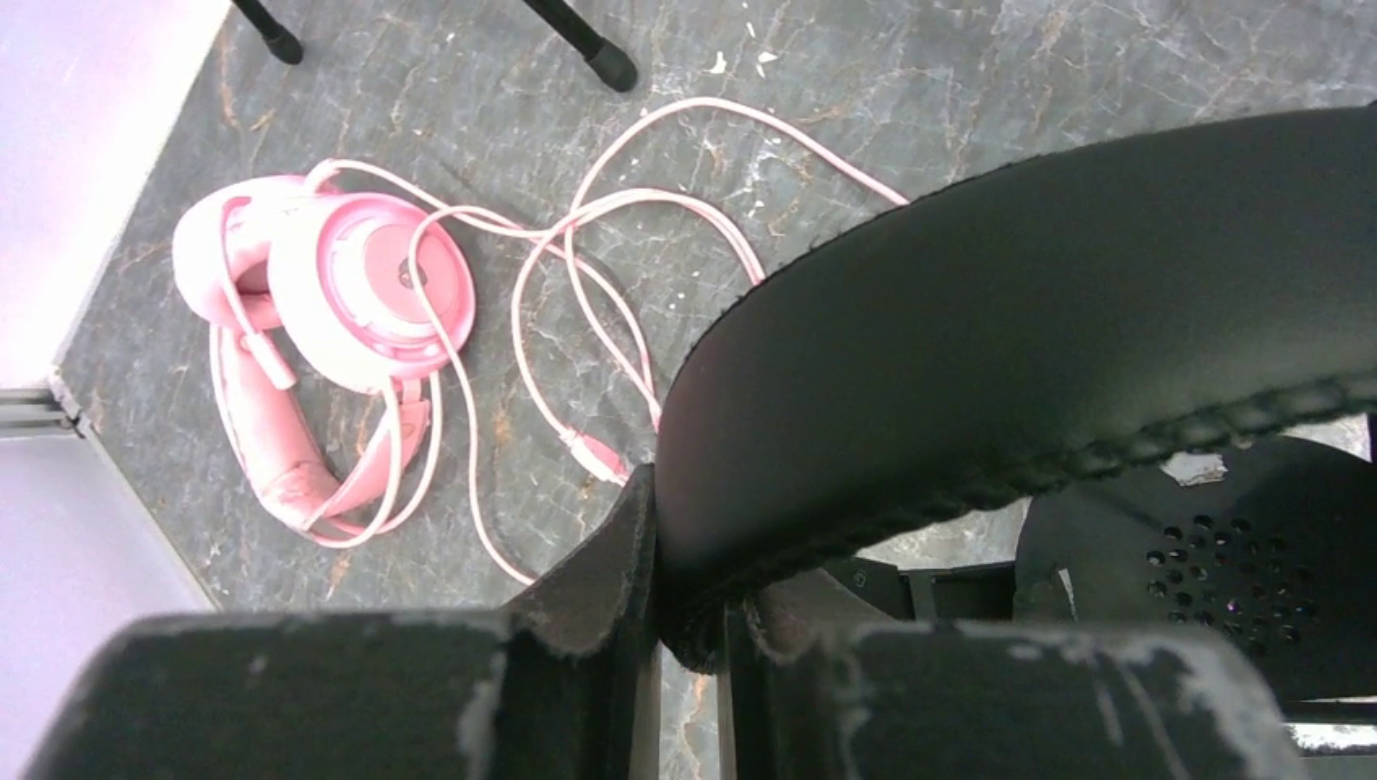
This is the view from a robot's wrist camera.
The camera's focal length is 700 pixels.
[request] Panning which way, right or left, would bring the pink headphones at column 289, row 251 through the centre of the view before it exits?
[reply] left
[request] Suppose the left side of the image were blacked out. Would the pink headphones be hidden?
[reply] yes
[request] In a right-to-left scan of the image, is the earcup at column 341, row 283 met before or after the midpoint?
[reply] after
